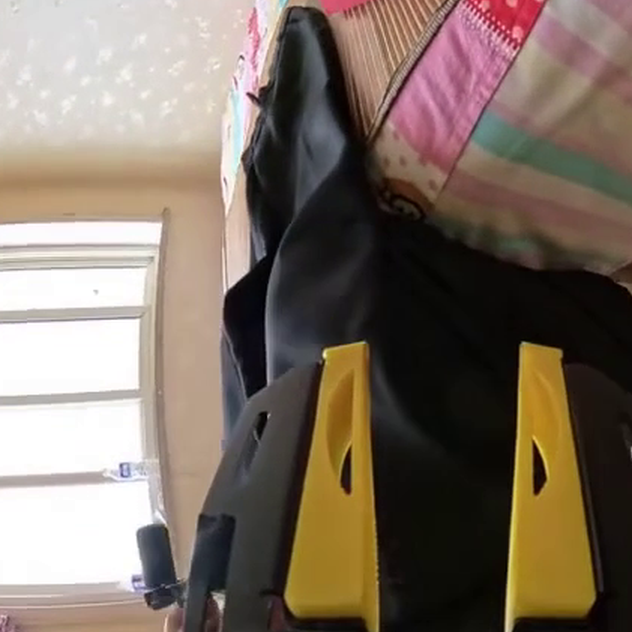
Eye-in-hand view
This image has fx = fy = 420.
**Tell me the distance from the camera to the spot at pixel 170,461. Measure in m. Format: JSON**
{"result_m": 1.67}

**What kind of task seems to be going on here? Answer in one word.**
Folding

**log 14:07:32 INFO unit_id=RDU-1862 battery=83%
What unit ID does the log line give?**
The unit ID is RDU-1862.

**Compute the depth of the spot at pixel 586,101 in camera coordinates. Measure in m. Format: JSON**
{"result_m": 0.22}

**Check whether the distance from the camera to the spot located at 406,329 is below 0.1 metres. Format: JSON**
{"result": false}

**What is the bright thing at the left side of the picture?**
It is a window with daylight coming through it.

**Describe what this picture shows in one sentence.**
A gripper with yellow-faced jaws is held over black fabric lying on a colorful patchwork cover, with a bright window off to the side.

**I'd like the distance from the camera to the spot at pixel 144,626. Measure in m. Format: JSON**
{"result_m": 1.32}

